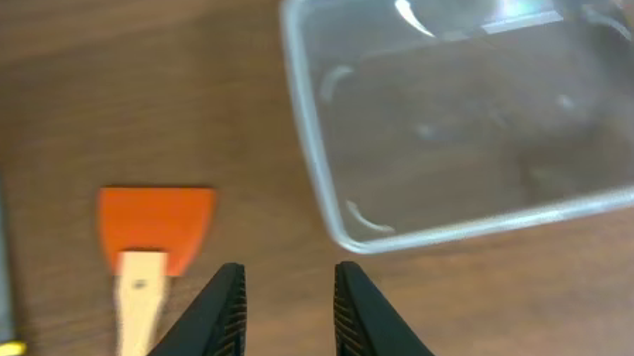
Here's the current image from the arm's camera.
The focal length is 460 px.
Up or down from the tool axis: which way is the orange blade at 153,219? Down.
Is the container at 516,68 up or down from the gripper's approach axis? Down.
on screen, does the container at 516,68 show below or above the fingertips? Above.
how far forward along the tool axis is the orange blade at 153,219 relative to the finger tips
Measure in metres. 0.229 metres.
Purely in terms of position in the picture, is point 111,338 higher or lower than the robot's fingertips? Lower.
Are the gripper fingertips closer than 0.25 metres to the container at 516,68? No.
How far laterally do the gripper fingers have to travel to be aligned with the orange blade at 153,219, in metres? Left: 0.115 metres.
